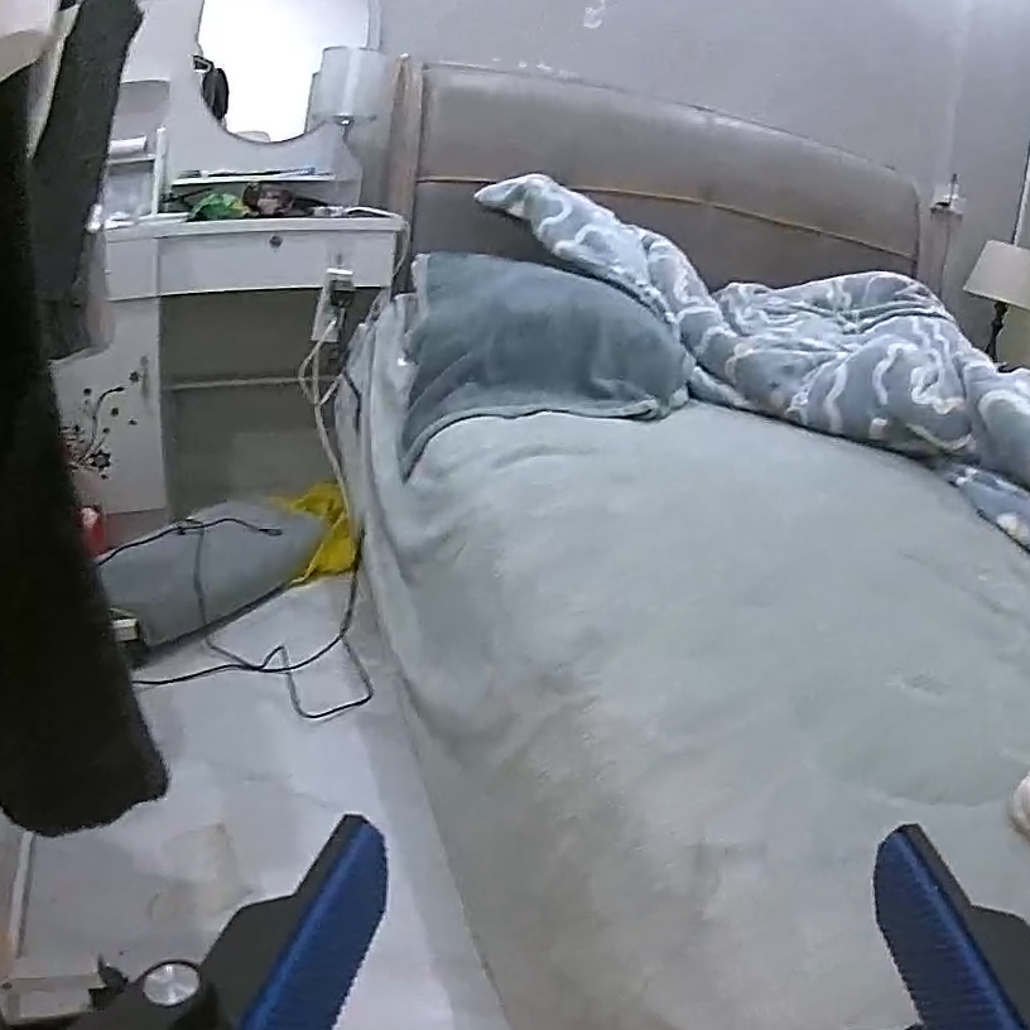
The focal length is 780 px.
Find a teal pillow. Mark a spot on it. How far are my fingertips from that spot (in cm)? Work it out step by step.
Where the fingertips would meet: pixel (625, 829), depth ≈ 13.1 cm
Teal pillow: pixel (509, 340), depth ≈ 100.8 cm
Forward = object depth - fingertip depth = 100.8 - 13.1 = 87.7 cm
Right of the fingertips ≈ -16.1 cm
Down from the fingertips ≈ -43.0 cm
Straight-line distance = √(forward² + right² + down²) = √(87.7² + (-16.1)² + (-43.0)²) = 99.0 cm
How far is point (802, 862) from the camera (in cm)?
34.7
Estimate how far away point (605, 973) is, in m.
0.40
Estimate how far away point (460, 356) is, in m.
1.00
